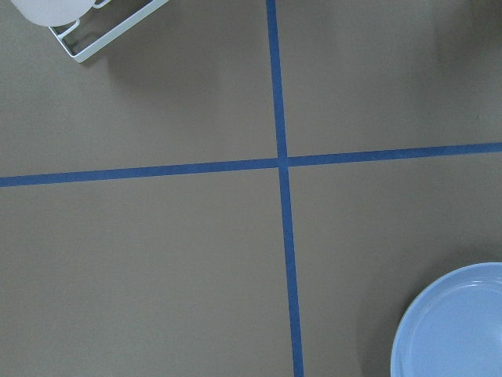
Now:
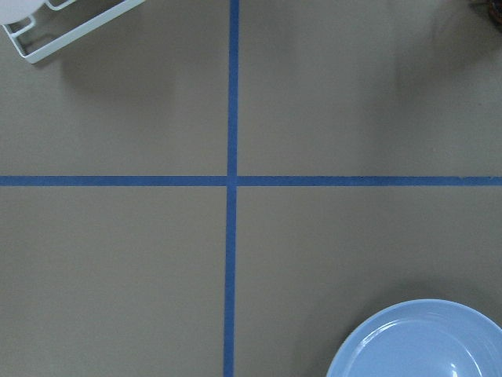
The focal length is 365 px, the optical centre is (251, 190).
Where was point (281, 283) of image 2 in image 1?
[339, 258]
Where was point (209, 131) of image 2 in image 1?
[256, 115]
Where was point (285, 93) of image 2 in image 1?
[328, 71]
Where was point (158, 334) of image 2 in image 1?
[223, 315]
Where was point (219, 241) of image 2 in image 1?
[275, 221]
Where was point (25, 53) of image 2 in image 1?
[73, 53]
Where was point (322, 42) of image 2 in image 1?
[361, 17]
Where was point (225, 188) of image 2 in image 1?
[277, 169]
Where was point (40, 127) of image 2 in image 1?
[93, 124]
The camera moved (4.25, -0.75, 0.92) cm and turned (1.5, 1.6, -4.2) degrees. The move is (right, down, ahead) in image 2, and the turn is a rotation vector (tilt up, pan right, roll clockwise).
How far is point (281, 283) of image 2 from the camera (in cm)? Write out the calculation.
In image 1: (339, 258)
Lens distortion: small
With the camera's turn undone = (339, 258) rotated by (-1.5, -1.6, 4.2) degrees = (323, 273)
Disparity in x = 323 - 281 = 42 px
Pixels from centre = 323 - 251 = 72 px
Depth = (focal length · move right - pixels from centre · move ahead) / disparity = (365 · 4.25 - 72 · 0.92) / 42 = (1551.25 - 66.24) / 42 = 1485.01 / 42 = 35.4 cm
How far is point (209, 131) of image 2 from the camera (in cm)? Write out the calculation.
In image 1: (256, 115)
Lens distortion: small
With the camera's turn undone = (256, 115) rotated by (-1.5, -1.6, 4.2) degrees = (251, 125)
Disparity in x = 251 - 209 = 42 px
Pixels from centre = 251 - 251 = 0 px
Depth = (focal length · move right - pixels from centre · move ahead) / disparity = (365 · 4.25 - 0 · 0.92) / 42 = (1551.25 - 0) / 42 = 1551.25 / 42 = 36.9 cm
